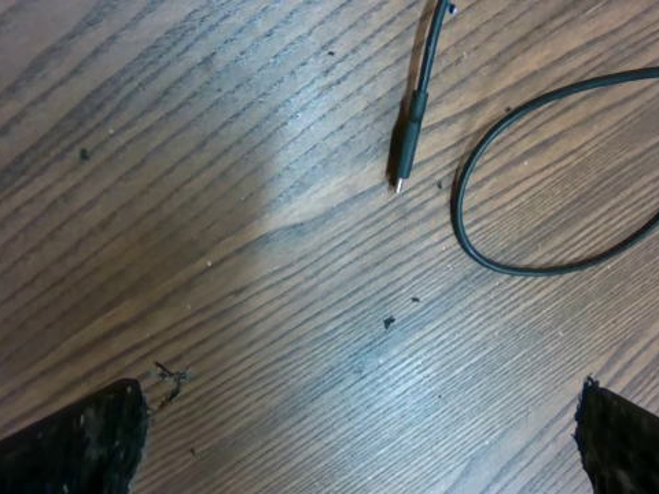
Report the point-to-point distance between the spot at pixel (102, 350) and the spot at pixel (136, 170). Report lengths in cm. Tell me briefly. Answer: Roughly 7.1 cm in a straight line.
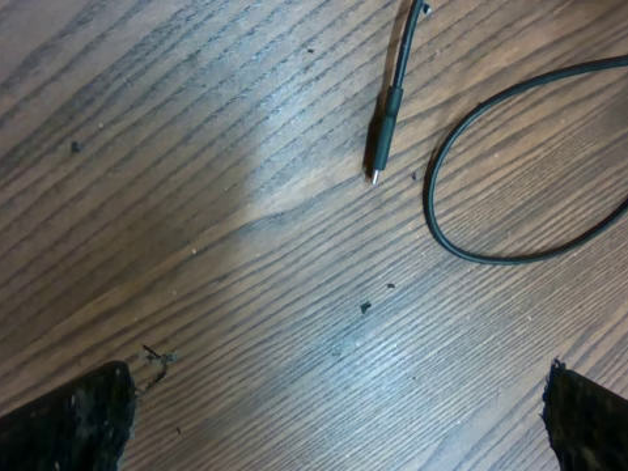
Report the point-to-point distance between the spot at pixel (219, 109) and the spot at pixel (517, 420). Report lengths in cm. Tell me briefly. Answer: Roughly 23.1 cm in a straight line.
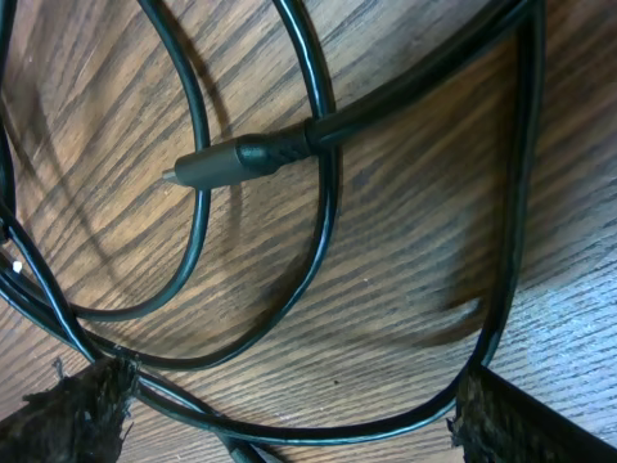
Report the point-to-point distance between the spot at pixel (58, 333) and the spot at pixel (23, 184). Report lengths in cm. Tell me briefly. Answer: Roughly 6.4 cm in a straight line.
